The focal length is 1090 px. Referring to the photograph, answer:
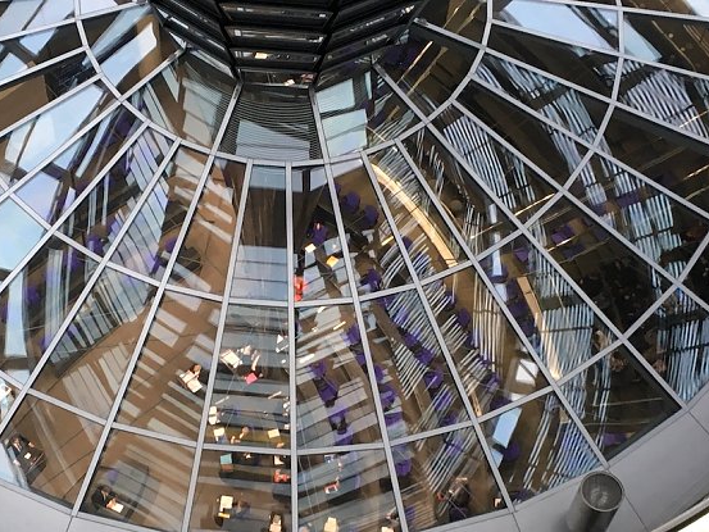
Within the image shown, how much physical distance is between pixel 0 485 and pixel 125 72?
9.69m

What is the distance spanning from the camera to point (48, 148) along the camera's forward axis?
24376mm

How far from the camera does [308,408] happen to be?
24.6 metres

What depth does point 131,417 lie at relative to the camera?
2401cm

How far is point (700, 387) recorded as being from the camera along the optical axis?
2551 centimetres

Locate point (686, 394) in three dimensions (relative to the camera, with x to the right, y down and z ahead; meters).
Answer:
(7.60, 2.94, 25.49)

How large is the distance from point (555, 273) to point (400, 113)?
517cm

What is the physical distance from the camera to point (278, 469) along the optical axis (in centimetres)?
2421

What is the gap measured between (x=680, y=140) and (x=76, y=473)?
1601 centimetres

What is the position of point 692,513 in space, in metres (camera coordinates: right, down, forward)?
(6.60, 4.84, 21.71)

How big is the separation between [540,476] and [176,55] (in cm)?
1278

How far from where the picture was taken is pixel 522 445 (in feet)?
81.7

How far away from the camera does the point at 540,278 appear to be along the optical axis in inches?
1002

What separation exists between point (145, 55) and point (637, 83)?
1166cm

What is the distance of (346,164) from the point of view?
83.1ft

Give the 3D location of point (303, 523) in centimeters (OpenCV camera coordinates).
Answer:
(-113, 569, 2396)

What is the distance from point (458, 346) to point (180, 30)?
9736mm

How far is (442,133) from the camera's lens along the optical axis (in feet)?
83.0
